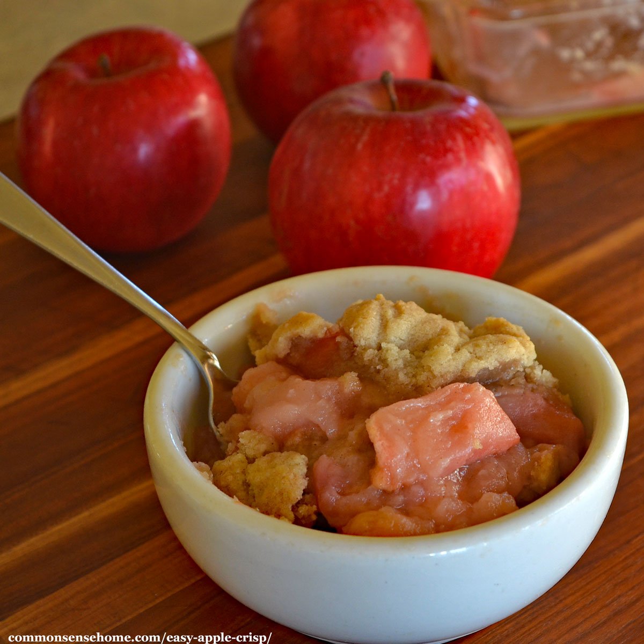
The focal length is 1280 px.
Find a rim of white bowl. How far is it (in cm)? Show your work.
Pixel: (399, 544)
Edge pixels: (160, 451), (623, 444)
Apparent size = sqrt((623 - 160)^2 + (451 - 444)^2) = 463 px
Actual size: about 11.3 cm
Depth = focal length * actual size / apparent size = 1280 * 11.3 / 463 = 31.2 cm
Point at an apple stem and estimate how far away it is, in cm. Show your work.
Pixel: (390, 89)
Edge pixels: (385, 70), (396, 111)
Apparent size = sqrt((396 - 385)^2 + (111 - 70)^2) = 42 px
Actual size: about 1.5 cm
Depth = focal length * actual size / apparent size = 1280 * 1.5 / 42 = 45.7 cm
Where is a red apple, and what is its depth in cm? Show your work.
Pixel: (396, 180)
Edge pixels: (268, 182), (518, 178)
Apparent size = sqrt((518 - 268)^2 + (182 - 178)^2) = 250 px
Actual size: about 8.3 cm
Depth = focal length * actual size / apparent size = 1280 * 8.3 / 250 = 42.5 cm
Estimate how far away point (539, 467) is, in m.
0.326
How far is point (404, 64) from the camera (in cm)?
50.9
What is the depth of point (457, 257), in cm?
42.9
